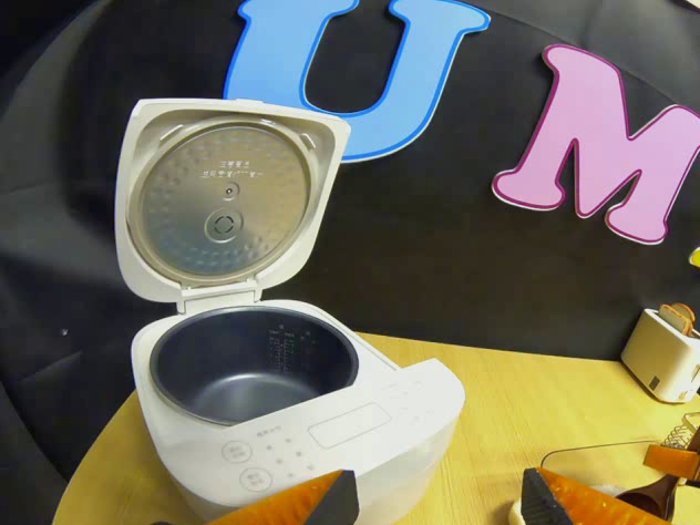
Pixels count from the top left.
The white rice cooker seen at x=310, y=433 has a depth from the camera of 7.2 inches.
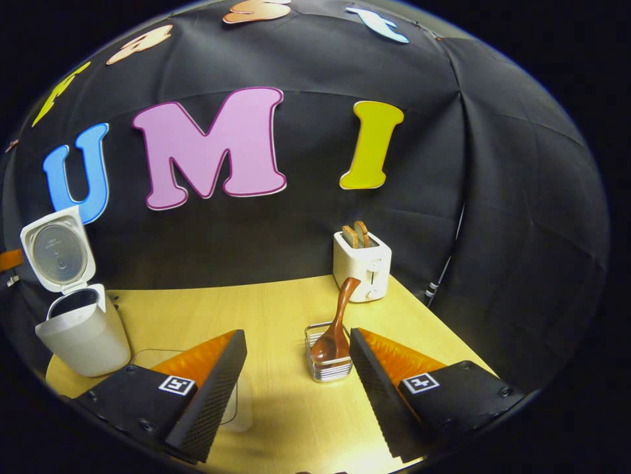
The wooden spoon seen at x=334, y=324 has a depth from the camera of 13.3 inches.
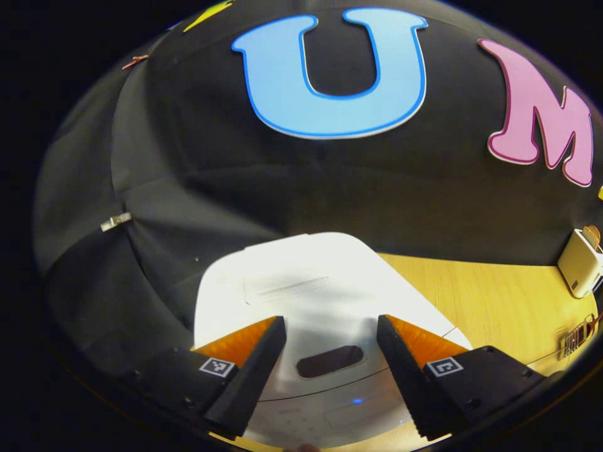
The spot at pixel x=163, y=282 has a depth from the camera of 21.1 inches.
